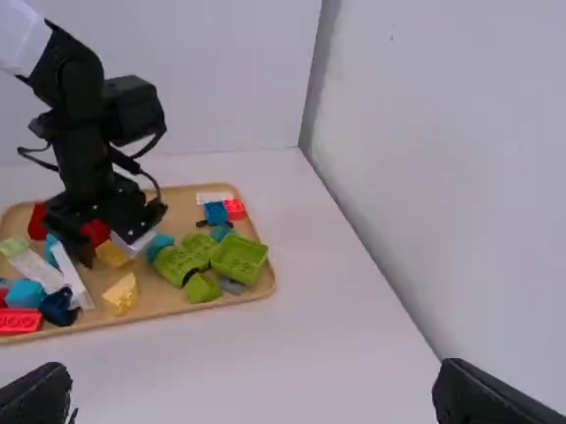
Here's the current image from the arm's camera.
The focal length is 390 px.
If this image were displayed normally, would the part of the tray near (159, 299) show up on the right or left half?
Options: right | left
left
If this photo were rotated a full 360 degrees, would the red block near (0, 322) end up to the left or right of the green box-like block near (238, 258)?
Options: left | right
left
To drag the red block near (0, 322) away from the green box-like block near (238, 258), should I pull it leftward in the picture?
Options: yes | no
yes
Tapping the tray near (159, 299) on its right edge sends it which way, toward the centre or away from the centre of the image?
Options: toward the centre | away from the centre
away from the centre
